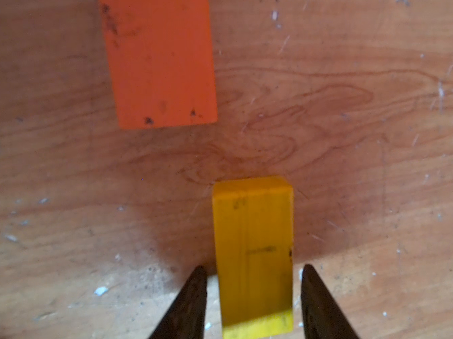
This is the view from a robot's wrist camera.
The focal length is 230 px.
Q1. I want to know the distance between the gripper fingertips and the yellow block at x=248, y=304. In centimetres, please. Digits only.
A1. 1.2

